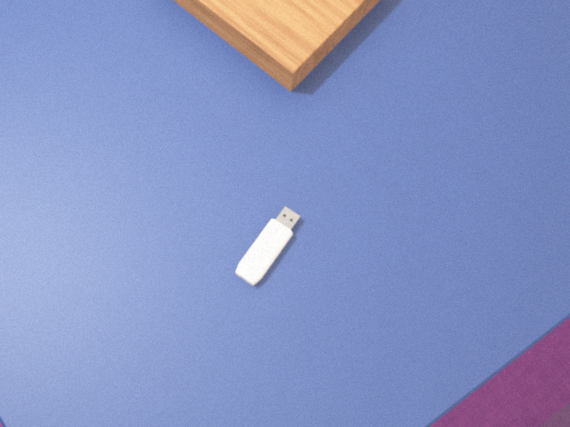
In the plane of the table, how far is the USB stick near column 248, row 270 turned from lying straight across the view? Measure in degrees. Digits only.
56
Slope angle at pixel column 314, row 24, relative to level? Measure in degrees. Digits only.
0
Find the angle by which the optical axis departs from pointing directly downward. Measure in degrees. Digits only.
19
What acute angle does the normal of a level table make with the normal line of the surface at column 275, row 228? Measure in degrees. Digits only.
1
